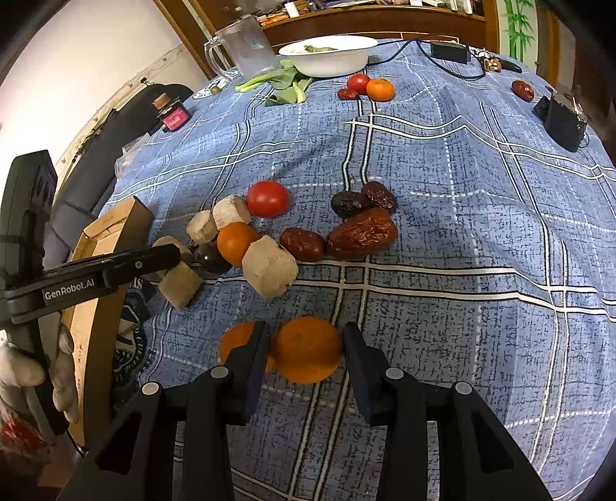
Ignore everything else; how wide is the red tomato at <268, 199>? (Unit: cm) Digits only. 3.3
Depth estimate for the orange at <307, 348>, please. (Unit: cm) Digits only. 10.3
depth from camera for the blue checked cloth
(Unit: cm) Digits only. 10.3
